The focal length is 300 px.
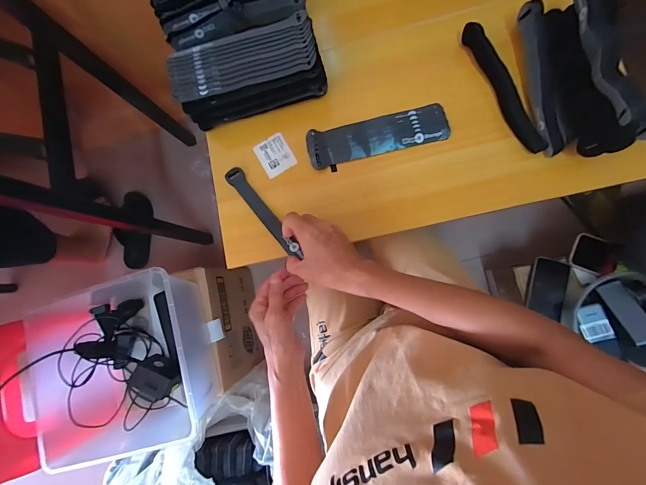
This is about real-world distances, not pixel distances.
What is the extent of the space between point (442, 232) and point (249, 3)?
2.306 ft

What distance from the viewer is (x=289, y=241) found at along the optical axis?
16.38 inches

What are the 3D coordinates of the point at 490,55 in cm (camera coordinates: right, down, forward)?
(22.7, -25.3, 40.6)

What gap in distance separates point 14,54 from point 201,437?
809 mm

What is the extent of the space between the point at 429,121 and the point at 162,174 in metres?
0.947

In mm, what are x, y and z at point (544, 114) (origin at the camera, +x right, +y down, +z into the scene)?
(288, -165, 389)

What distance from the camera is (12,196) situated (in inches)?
17.10

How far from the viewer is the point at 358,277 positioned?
33.9 centimetres

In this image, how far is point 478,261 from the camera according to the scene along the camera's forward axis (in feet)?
2.853

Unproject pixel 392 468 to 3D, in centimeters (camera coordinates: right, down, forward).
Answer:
(4.8, 15.7, 20.7)

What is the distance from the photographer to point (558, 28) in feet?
1.268

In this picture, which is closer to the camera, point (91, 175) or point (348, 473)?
point (348, 473)

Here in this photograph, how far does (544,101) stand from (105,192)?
1.137 meters

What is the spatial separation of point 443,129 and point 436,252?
18.3cm

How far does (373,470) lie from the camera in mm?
213

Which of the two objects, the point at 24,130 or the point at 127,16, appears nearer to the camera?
the point at 24,130

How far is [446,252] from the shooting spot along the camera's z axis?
0.479 meters

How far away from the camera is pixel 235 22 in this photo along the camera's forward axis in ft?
1.393

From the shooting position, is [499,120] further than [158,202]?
No

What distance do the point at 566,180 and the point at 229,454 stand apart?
0.817 m

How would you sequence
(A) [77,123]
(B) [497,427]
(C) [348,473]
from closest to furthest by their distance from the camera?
1. (B) [497,427]
2. (C) [348,473]
3. (A) [77,123]

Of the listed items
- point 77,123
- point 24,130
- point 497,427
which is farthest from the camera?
point 77,123

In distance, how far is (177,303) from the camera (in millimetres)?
538
